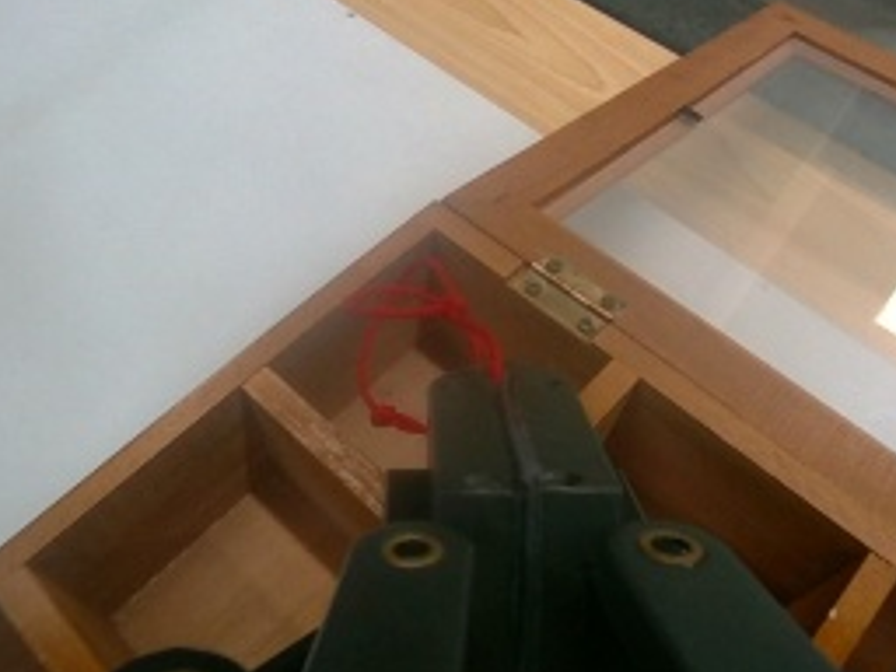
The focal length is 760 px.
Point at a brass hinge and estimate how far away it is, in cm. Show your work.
Pixel: (579, 306)
Edge pixels: (524, 267), (608, 323)
Size in the image = √((608 - 524)² + (323 - 267)²) = 101 px
True size ≈ 2.5 cm
Distance = focal length × true size / size in the image = 760 × 2.5 / 101 = 18.8 cm
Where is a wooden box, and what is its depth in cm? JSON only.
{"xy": [183, 551], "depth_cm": 19.9}
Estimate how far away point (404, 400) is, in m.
0.221
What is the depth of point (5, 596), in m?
0.145
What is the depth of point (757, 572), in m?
0.178
